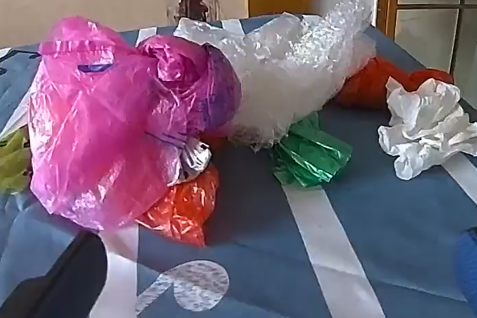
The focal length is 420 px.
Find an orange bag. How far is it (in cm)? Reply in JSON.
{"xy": [184, 203], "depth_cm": 25.3}
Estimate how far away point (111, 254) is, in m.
0.235
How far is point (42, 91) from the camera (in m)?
0.237
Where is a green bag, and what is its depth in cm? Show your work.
Position in the image: (310, 154)
Edge pixels: (281, 185), (330, 135)
Size in the image = √((330 − 281)² + (185 − 135)²) = 70 px
True size ≈ 5.3 cm
Distance = focal length × true size ÷ size in the image = 420 × 5.3 ÷ 70 = 31.8 cm
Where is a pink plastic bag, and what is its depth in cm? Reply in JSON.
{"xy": [102, 117], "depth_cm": 23.5}
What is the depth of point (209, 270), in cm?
23.0
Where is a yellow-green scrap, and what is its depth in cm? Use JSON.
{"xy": [0, 161], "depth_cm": 29.3}
